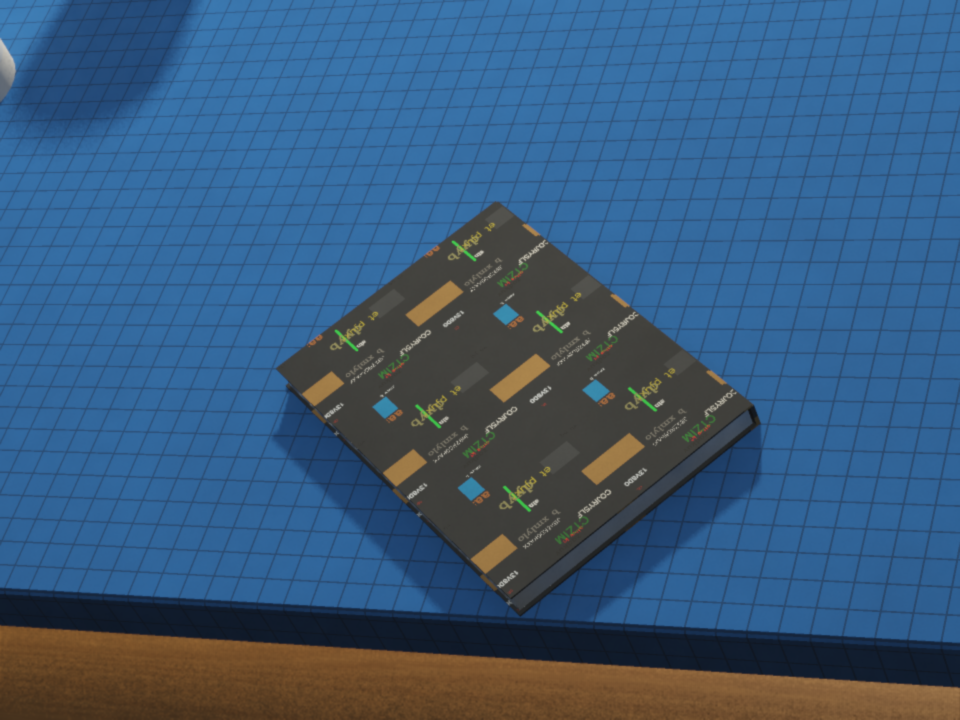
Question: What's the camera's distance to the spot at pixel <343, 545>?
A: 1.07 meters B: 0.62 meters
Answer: A

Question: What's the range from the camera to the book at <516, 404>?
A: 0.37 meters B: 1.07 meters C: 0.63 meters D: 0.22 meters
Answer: B

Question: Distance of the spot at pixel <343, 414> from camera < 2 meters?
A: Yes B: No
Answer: A

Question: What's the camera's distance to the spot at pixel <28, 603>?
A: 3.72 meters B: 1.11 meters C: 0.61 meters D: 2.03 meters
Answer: B

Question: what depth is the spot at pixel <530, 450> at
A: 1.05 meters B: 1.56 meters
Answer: A

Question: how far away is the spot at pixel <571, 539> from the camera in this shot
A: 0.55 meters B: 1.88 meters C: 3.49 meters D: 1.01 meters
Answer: D

